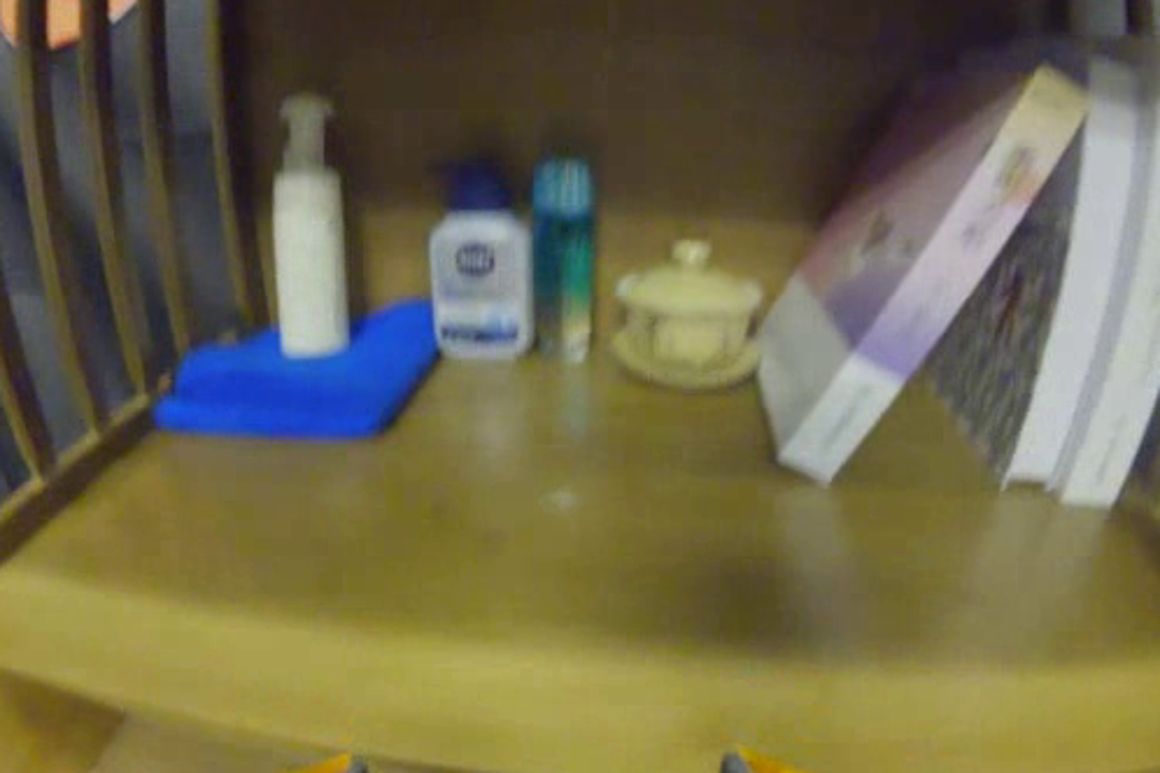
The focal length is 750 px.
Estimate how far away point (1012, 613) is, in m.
0.245
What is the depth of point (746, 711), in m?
0.215
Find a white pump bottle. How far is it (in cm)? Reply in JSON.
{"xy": [308, 231], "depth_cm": 41.6}
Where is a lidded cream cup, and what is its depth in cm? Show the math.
Location: (688, 310)
Endpoints: (617, 311), (756, 317)
Apparent size = sqrt((756 - 617)^2 + (317 - 311)^2) = 139 px
Actual size: about 7.8 cm
Depth = focal length * actual size / apparent size = 750 * 7.8 / 139 = 42.1 cm
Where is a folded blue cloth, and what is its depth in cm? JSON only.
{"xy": [303, 385], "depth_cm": 37.6}
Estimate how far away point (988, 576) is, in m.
0.266
